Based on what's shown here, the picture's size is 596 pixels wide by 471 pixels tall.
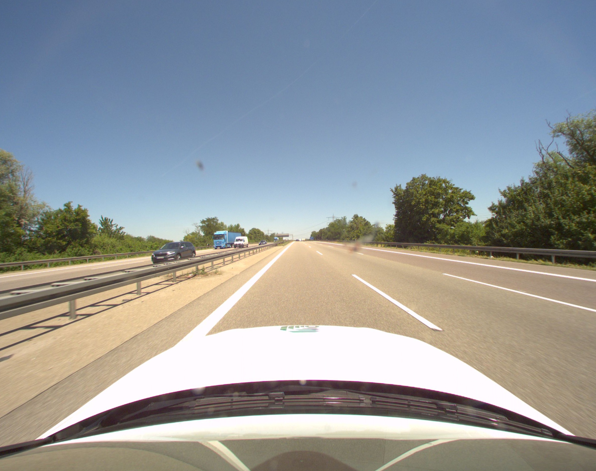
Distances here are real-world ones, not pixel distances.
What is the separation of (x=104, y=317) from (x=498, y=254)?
23751 mm

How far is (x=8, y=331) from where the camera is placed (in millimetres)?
4217

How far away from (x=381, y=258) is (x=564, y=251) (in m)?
9.02

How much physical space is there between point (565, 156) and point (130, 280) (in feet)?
88.9

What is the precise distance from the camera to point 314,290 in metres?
6.94

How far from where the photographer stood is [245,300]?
584 cm

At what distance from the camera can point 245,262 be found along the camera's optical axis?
51.7 feet

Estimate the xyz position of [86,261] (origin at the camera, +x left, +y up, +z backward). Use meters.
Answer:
(22.79, -2.78, -25.60)

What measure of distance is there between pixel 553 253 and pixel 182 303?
1747 centimetres

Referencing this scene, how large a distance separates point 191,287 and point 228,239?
4980cm

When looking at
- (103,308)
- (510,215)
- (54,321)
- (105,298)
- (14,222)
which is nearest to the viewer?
(54,321)

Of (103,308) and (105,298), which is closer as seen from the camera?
(103,308)

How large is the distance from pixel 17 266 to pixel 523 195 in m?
40.0

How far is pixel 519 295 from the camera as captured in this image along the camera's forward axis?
619cm

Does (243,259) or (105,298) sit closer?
(105,298)

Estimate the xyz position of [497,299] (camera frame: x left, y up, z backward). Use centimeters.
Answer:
(-479, -152, -575)

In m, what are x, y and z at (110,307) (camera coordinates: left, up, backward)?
(4.39, -1.67, -5.55)

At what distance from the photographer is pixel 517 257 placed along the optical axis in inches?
651

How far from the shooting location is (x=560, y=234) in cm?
1385

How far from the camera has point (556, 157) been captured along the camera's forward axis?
21190 millimetres

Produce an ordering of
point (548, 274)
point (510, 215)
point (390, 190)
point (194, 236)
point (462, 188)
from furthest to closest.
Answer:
point (194, 236) → point (390, 190) → point (462, 188) → point (510, 215) → point (548, 274)

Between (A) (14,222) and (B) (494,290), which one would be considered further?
(A) (14,222)

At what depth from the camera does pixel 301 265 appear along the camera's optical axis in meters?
13.5
